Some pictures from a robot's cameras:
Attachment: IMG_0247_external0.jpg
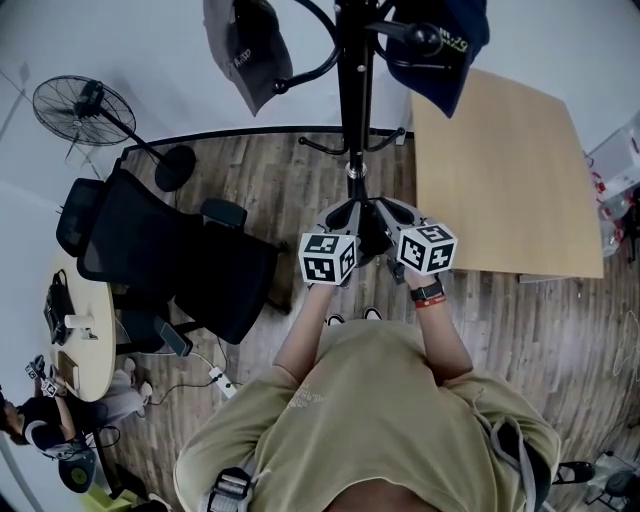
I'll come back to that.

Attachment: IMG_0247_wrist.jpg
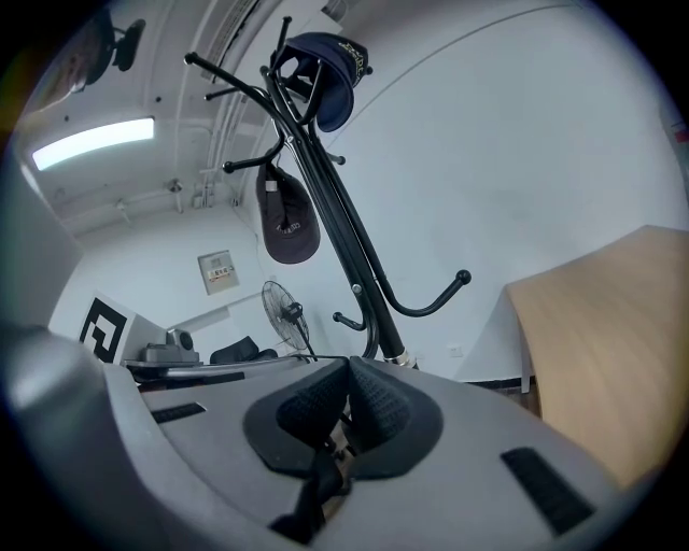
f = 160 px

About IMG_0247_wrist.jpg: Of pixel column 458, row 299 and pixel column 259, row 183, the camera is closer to pixel column 259, row 183.
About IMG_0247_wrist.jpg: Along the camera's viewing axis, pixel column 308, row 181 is 0.203 m out.
